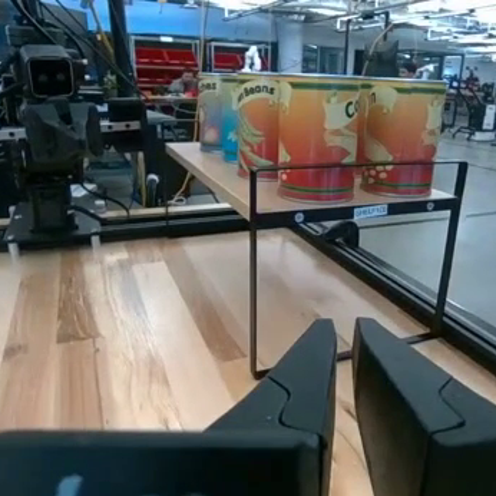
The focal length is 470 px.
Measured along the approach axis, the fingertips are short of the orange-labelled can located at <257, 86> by 36.5 cm.
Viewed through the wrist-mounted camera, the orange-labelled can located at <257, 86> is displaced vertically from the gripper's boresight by 5.5 cm up.
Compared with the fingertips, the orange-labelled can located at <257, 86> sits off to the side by 5.1 cm to the left.
